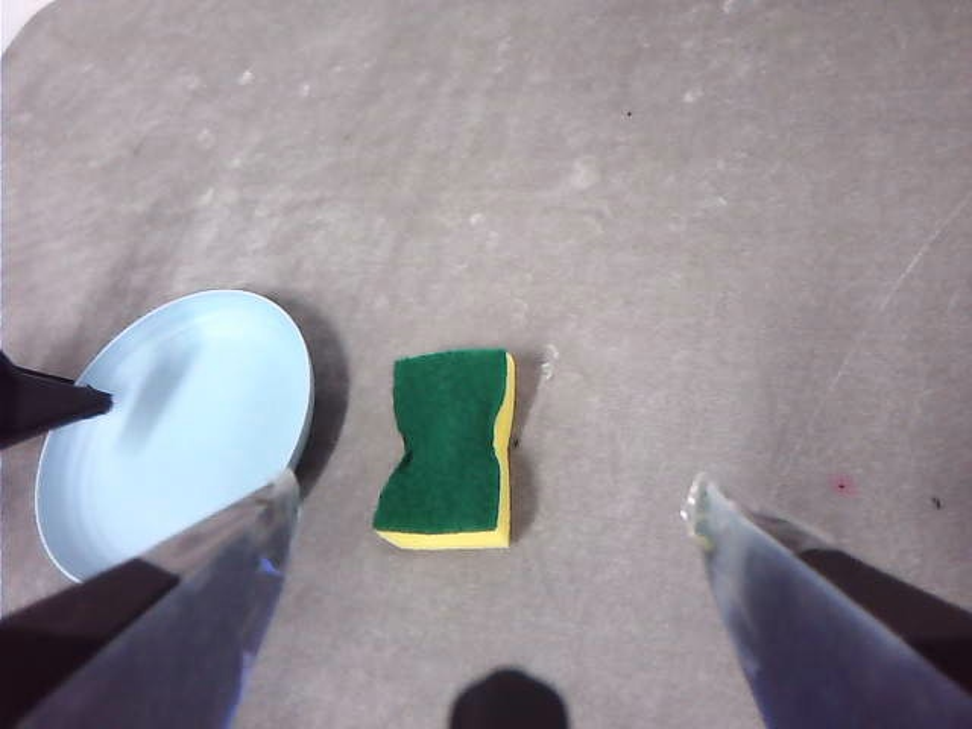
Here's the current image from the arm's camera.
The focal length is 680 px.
Holding the gripper in place, does the plate at pixel (207, 378) have to shift left to align with it horizontally? -> no
which direction should the gripper slide sideways so it gets closer to the sponge? -> left
With this view, which vertical direction should the gripper go to line up with the sponge? -> down
To get the plate at pixel (207, 378) to the sponge, which way does it have to go in the frame: down or up? -> down
